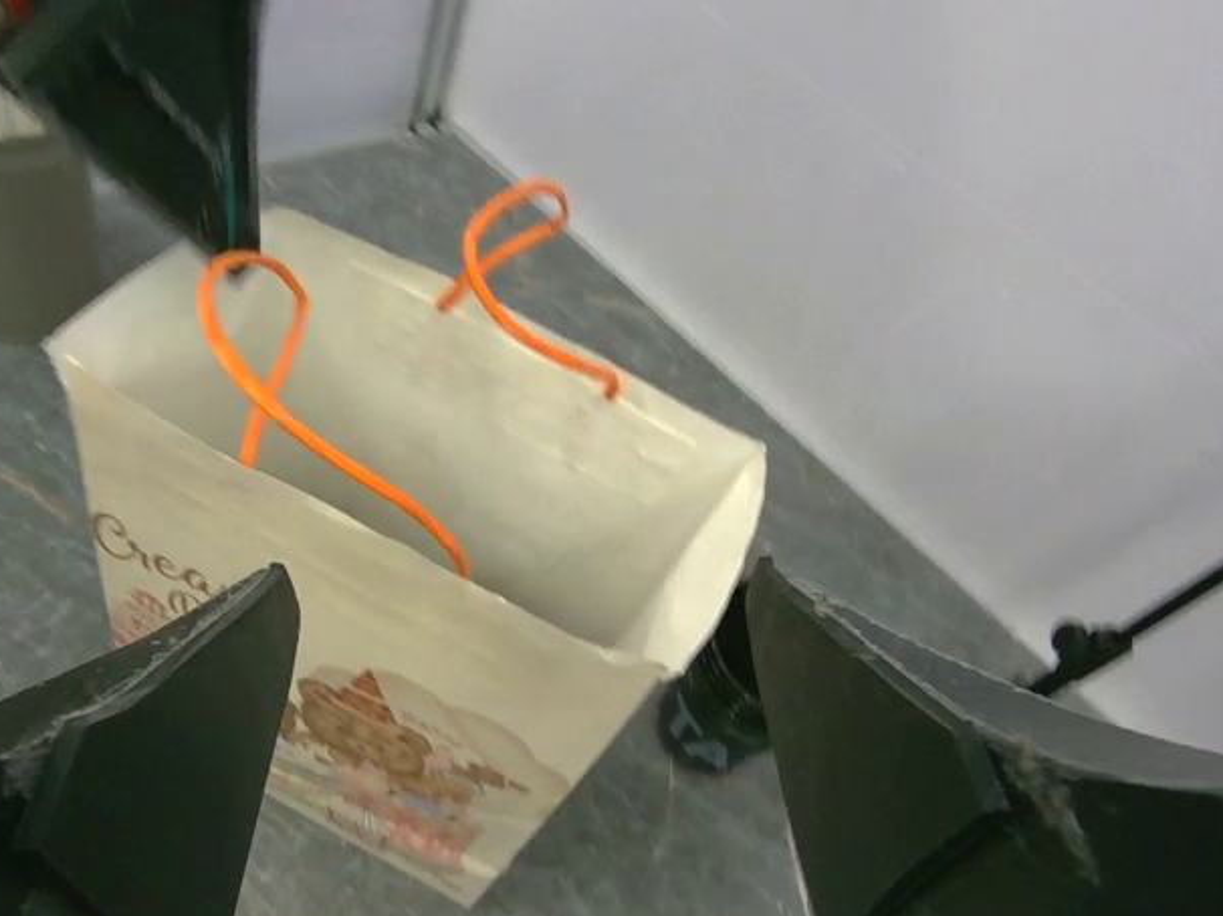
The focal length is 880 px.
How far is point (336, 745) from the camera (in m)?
0.37
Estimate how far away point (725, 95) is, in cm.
73.0
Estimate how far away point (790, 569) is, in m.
0.67
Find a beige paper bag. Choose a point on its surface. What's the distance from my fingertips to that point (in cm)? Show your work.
Where the fingertips would meet: pixel (521, 585), depth ~ 15.0 cm
Beige paper bag: pixel (479, 680), depth ~ 28.5 cm
Ahead = object depth - fingertip depth = 28.5 - 15.0 = 13.5 cm
Right of the fingertips ~ -1.5 cm
Down from the fingertips ~ 4.7 cm
Straight-line distance = sqrt(ahead**2 + right**2 + down**2) = sqrt(13.5**2 + (-1.5)**2 + 4.7**2) = 14.4 cm
